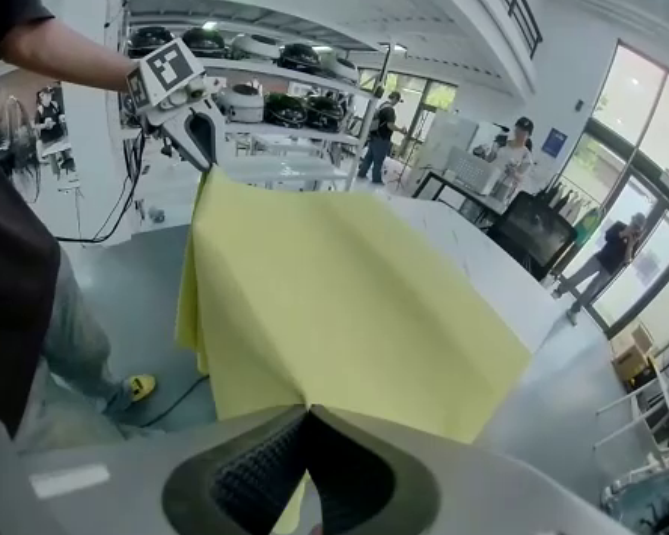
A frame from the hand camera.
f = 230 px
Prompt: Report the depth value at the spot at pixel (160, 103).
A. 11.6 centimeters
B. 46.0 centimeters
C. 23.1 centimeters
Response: C.

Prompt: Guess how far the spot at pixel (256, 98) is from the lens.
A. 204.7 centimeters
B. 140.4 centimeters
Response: B.

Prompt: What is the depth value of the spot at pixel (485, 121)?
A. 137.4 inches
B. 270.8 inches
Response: A.

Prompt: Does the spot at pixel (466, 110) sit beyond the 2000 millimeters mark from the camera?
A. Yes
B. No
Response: A.

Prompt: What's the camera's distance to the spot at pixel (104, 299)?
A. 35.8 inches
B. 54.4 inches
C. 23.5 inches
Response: A.

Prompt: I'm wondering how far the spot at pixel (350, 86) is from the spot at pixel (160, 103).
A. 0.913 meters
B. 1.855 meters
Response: B.

